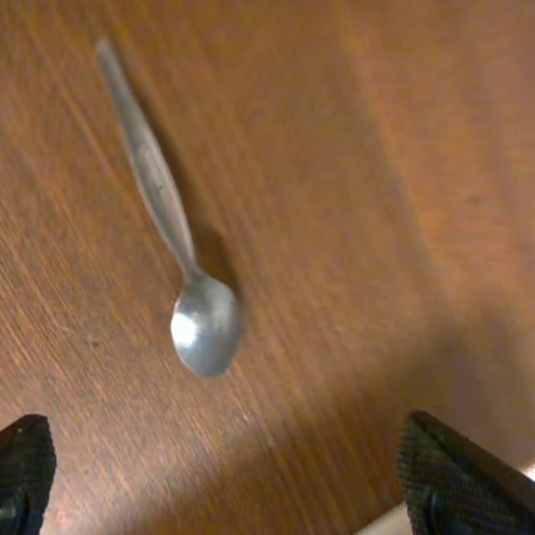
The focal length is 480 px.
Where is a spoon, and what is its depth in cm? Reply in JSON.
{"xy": [205, 320], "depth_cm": 18.4}
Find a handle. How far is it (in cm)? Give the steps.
Position in the image: (146, 158)
Opposite edges: (102, 41), (190, 276)
Apparent span = √((190 − 102)² + (276 − 41)²) = 251 px
Real span ≈ 9.3 cm
Distance = focal length × real span ÷ apparent span = 480 × 9.3 ÷ 251 = 17.8 cm
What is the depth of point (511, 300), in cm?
22.3
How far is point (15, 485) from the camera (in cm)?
8.1
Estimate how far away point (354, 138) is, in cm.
19.9
